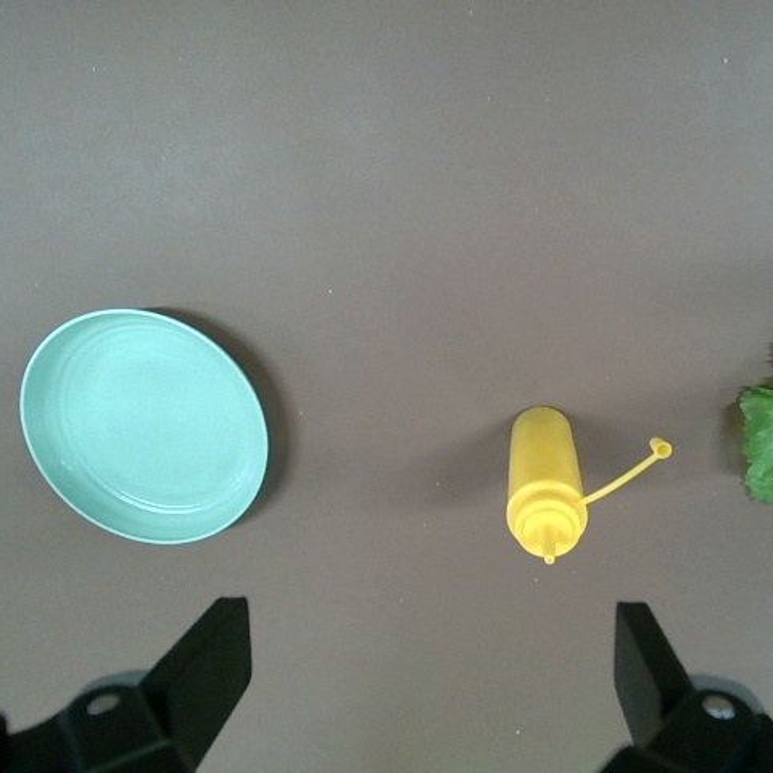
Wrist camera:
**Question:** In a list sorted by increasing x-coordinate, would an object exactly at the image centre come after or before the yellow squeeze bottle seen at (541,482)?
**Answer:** Before

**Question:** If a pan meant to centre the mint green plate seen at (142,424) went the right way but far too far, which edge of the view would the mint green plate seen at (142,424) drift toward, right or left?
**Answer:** Right

